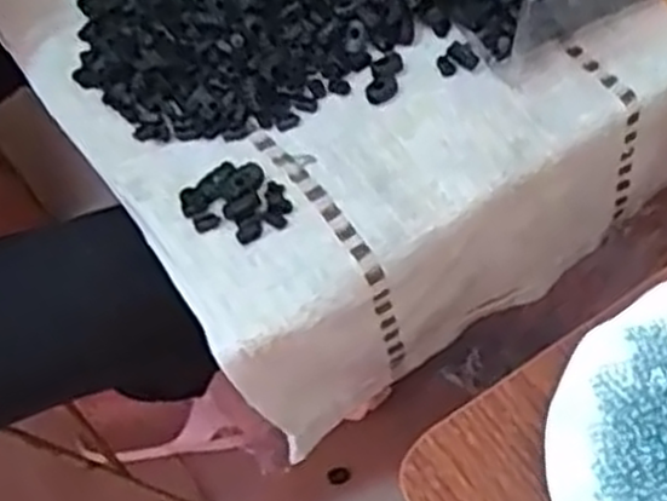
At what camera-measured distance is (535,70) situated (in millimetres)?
597

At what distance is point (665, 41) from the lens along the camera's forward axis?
23.56 inches

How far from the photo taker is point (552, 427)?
41.2 cm

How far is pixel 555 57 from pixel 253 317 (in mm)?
258

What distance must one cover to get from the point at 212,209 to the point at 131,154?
76 millimetres

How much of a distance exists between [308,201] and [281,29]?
0.128 m

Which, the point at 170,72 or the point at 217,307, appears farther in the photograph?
the point at 170,72

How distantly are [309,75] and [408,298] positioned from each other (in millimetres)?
159

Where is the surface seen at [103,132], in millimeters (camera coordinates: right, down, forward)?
(-140, -73, 632)

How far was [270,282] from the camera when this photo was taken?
547 millimetres

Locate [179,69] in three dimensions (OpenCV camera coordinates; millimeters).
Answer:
(-93, -113, 627)

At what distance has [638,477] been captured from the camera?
15.54 inches

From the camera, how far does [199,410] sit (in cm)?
99.1

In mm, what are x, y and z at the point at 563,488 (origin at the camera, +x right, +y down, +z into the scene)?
(100, 104, 394)

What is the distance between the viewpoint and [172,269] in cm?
58.0

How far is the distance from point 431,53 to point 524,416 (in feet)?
0.903

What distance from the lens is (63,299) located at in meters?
0.669

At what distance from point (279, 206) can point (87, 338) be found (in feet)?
0.593

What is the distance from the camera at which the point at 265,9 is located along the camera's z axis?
0.638 m
